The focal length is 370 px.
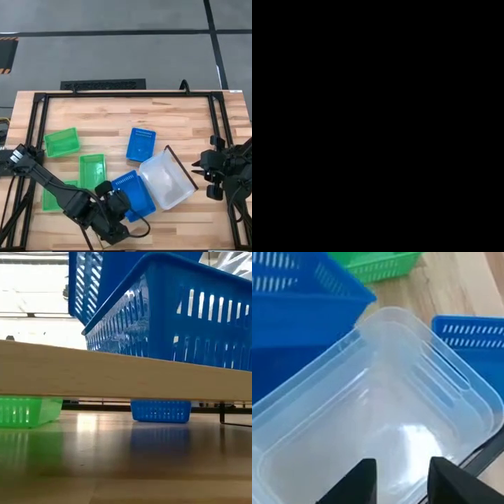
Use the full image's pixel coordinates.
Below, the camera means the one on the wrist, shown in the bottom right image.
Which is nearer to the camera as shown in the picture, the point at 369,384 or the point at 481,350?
the point at 369,384

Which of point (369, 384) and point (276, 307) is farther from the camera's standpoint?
point (369, 384)

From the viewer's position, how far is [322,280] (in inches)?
15.57

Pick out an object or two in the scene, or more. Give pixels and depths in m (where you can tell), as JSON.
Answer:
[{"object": "clear basket", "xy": [364, 436]}, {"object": "blue basket", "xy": [268, 274], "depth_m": 0.378}]

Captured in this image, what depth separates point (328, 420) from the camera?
1.263ft

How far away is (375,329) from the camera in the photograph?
0.34 metres

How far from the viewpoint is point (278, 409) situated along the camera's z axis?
31.4 centimetres

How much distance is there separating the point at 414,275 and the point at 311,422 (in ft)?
0.95

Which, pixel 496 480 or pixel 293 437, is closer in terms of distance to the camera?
pixel 293 437

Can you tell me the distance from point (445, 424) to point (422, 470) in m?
0.06

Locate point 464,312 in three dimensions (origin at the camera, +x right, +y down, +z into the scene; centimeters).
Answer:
(12.2, -9.1, 53.1)

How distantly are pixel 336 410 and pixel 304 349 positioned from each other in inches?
3.36

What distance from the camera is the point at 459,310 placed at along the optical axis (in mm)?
533

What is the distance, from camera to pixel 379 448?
395mm

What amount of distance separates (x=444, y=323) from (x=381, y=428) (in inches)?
6.16

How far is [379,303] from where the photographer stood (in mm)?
526

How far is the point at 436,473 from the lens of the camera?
94 mm

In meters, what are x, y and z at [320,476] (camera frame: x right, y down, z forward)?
(-0.061, 0.103, 0.376)
